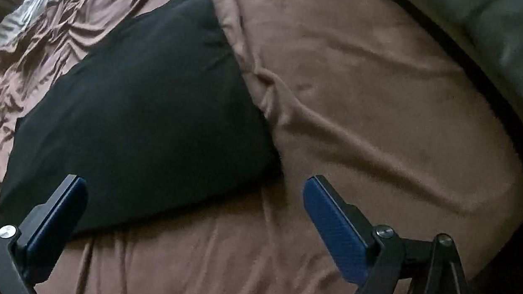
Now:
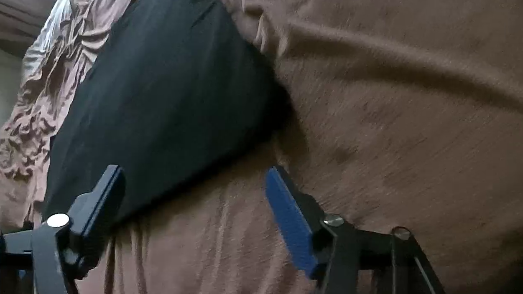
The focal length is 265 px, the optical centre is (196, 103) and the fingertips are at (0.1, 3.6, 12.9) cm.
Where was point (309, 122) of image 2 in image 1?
[293, 184]
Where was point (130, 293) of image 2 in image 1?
[109, 292]
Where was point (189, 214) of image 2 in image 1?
[180, 233]
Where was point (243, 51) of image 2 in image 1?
[252, 110]
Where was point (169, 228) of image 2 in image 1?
[157, 241]
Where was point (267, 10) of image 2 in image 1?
[277, 83]
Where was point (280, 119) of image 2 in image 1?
[270, 176]
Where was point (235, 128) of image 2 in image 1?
[233, 174]
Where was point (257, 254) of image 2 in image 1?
[239, 271]
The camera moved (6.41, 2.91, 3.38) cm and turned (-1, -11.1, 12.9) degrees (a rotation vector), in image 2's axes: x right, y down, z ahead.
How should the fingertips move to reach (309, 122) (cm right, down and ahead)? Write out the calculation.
Match in image 1: (293, 184)
Lens distortion: too large to triangulate
Depth by eye ≈ 15.7 cm
Right of the camera ≈ 7.2 cm
Down from the camera ≈ 1.2 cm
Offset = (right, down, depth) - fingertips = (7.2, 1.2, 15.7) - (0.1, 3.6, 12.9) = (7.1, -2.4, 2.8) cm
Between the fingers? no
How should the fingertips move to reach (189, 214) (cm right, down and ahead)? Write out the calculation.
Match in image 1: (180, 233)
Lens distortion: large, but it mostly cancels out here
With the camera's turn undone = (180, 233) rotated by (1, 11.1, -12.9) degrees = (260, 224)
Disparity in x = 260 - 189 = 71 px
Pixels from centre = 260 - 196 = 64 px
Depth = (focal length * move right - pixels from centre * move ahead) / disparity = (265 * 6.41 - 64 * 3.38) / 71 = (1698.65 - 216.32) / 71 = 1482.33 / 71 = 20.9 cm
Right of the camera ≈ -0.6 cm
Down from the camera ≈ 9.3 cm
Offset = (right, down, depth) - fingertips = (-0.6, 9.3, 20.9) - (0.1, 3.6, 12.9) = (-0.7, 5.7, 8.0) cm
Between the fingers? no
